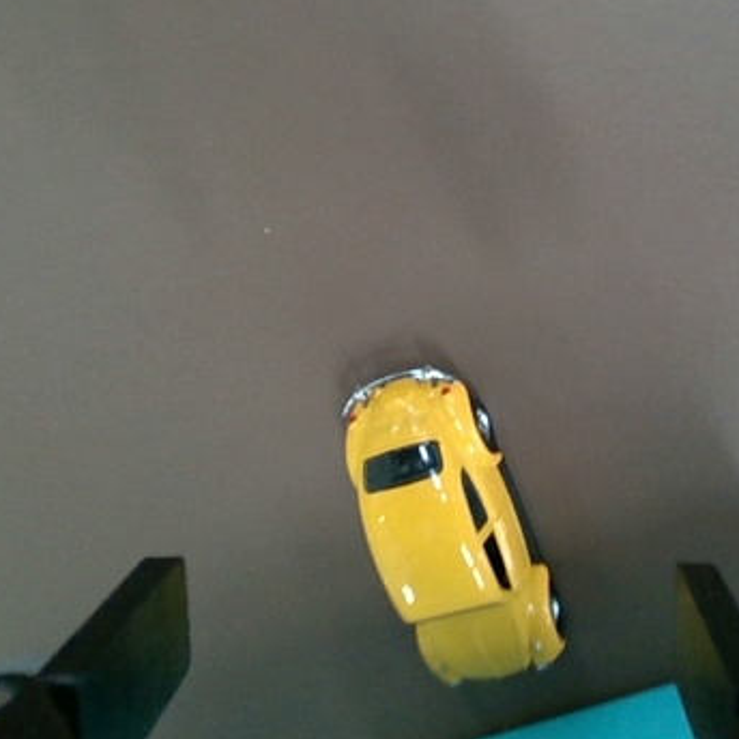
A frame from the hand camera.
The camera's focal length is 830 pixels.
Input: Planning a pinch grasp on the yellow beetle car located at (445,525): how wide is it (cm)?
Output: 5.1 cm
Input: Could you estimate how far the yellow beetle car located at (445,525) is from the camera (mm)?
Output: 249 mm
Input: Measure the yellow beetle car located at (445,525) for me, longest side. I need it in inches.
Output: 4.1 in
